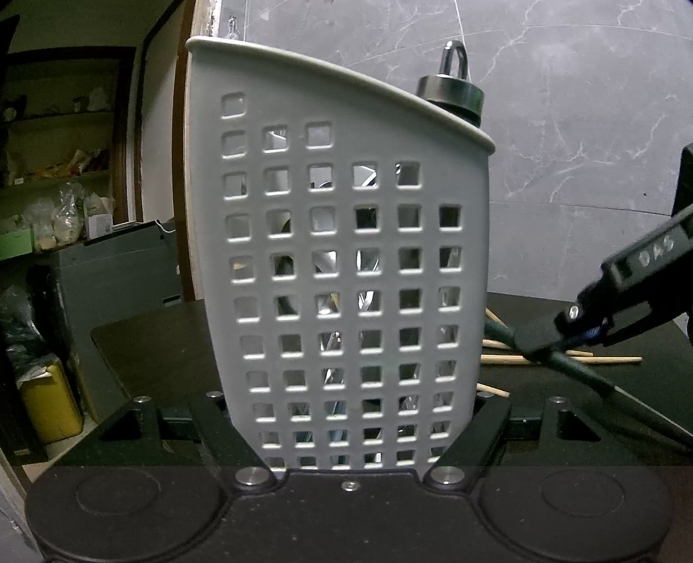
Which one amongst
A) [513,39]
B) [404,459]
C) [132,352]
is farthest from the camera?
[513,39]

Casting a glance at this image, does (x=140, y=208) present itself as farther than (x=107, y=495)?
Yes

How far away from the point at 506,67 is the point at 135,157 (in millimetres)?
1743

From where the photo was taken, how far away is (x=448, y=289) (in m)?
0.081

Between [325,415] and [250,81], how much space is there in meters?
0.087

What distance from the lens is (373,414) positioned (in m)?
0.087

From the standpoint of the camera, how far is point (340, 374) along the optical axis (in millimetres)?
85

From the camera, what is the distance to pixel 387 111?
6.7cm

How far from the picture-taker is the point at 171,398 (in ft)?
0.747

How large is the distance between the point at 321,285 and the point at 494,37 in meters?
0.554

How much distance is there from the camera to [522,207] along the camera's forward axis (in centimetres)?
43.7

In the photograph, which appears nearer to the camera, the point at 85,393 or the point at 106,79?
the point at 85,393

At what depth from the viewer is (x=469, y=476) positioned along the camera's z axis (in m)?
0.054

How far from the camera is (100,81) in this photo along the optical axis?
1236 mm

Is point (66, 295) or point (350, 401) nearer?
point (350, 401)

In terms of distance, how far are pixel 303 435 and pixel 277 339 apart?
34mm

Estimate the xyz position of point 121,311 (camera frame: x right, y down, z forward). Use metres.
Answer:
(-0.701, 0.087, 0.867)

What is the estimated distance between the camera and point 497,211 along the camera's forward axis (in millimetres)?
463

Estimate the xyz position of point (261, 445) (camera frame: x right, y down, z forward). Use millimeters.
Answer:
(-26, 49, 90)

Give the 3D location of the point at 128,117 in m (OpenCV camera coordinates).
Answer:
(-1.198, -0.922, 1.387)

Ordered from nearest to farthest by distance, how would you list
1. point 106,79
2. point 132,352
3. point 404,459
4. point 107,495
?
point 107,495 → point 404,459 → point 132,352 → point 106,79

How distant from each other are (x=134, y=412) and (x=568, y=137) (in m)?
0.536

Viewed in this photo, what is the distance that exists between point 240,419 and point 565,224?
48.1 centimetres
